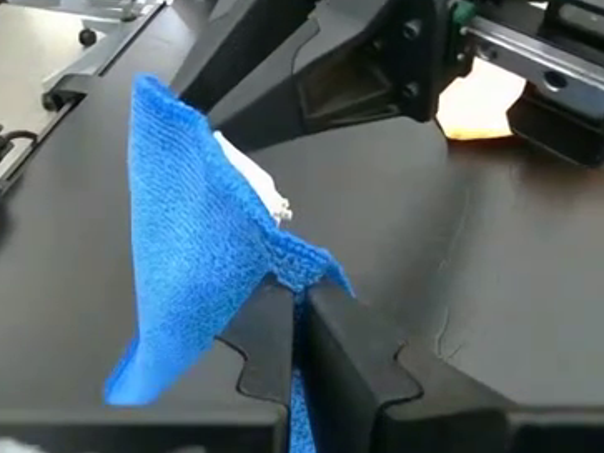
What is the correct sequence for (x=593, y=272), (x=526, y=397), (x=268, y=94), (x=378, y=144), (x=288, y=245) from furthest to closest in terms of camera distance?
1. (x=378, y=144)
2. (x=593, y=272)
3. (x=526, y=397)
4. (x=268, y=94)
5. (x=288, y=245)

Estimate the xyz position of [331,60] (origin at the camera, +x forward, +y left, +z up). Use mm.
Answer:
(161, -9, 50)

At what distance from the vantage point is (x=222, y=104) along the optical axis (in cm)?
16.0

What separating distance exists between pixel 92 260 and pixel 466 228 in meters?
0.245

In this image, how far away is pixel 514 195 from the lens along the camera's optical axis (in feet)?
1.248

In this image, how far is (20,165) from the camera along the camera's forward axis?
0.395 metres

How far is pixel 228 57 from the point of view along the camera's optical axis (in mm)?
170

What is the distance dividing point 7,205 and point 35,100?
63.85 inches

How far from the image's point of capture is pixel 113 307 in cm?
32.3

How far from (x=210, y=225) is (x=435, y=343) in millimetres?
222

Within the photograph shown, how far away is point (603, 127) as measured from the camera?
0.159 metres

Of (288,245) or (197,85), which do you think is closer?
(288,245)

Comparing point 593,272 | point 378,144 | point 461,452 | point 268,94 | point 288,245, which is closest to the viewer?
point 461,452

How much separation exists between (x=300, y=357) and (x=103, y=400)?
0.234 meters

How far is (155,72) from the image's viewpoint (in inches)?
18.37

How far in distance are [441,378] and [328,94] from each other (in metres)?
0.122

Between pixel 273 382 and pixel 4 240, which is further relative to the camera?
pixel 4 240

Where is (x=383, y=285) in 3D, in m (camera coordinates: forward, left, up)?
(0.336, -0.048, -0.035)

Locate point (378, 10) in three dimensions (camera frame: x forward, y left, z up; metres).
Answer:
(0.153, -0.021, 0.061)

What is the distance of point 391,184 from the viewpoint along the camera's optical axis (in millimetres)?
387

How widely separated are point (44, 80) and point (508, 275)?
6.257 ft

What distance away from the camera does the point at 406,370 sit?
0.068 m

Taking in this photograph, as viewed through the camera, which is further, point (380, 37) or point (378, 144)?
point (378, 144)
